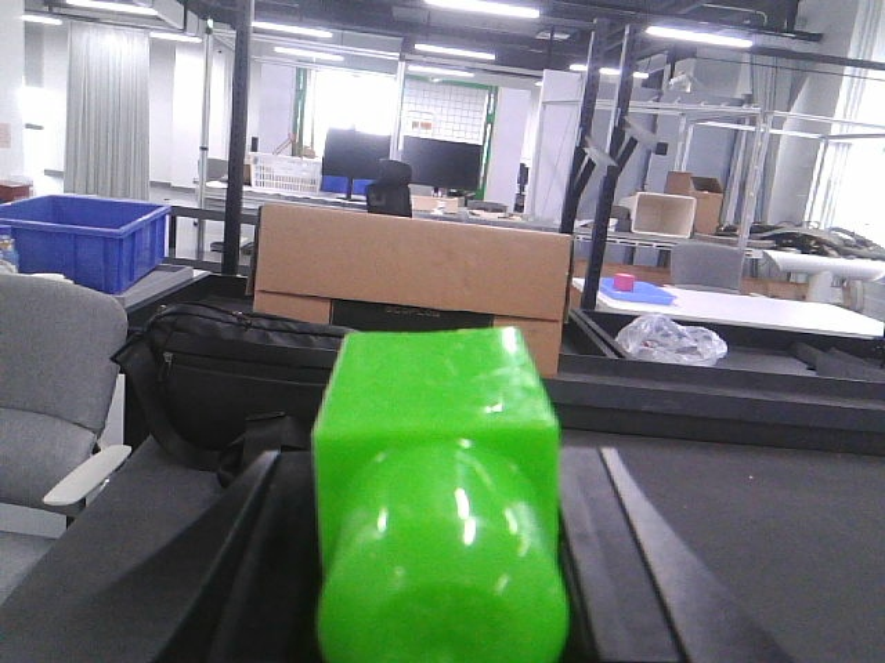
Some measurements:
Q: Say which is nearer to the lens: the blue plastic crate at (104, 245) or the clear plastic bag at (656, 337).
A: the blue plastic crate
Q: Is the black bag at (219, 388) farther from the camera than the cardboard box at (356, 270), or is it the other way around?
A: the cardboard box
